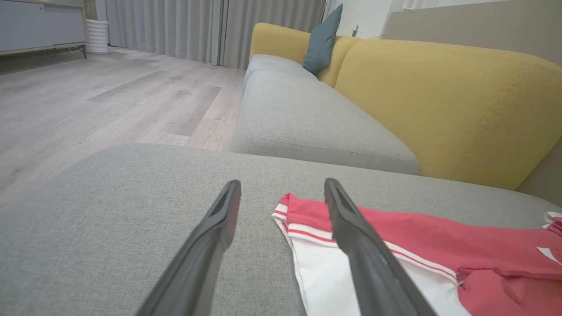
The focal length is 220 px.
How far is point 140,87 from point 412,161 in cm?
196.0

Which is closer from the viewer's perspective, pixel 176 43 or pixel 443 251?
pixel 443 251

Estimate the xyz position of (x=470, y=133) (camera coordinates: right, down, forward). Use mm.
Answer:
(514, -91, 565)

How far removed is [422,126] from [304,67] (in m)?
1.46

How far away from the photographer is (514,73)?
0.49 m

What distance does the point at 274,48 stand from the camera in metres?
2.49

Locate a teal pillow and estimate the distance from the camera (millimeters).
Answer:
(323, 39), 1661 millimeters

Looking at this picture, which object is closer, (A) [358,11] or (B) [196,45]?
(A) [358,11]

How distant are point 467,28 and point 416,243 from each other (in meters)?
1.22

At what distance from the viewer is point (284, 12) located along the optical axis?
305.8cm

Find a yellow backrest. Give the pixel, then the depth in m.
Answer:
(439,100), 0.662 m

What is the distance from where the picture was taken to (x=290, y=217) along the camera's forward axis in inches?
8.81

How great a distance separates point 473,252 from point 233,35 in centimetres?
367.2

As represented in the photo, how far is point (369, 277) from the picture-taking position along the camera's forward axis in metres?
0.06

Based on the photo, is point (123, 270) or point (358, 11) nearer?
point (123, 270)

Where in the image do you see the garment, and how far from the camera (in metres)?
[439,245], 0.222 metres

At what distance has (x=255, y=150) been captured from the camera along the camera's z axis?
1.810 ft

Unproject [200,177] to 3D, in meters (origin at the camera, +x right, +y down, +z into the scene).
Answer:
(-0.112, 0.014, 0.299)

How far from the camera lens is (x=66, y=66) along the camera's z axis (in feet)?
5.97

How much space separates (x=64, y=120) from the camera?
105.2 cm
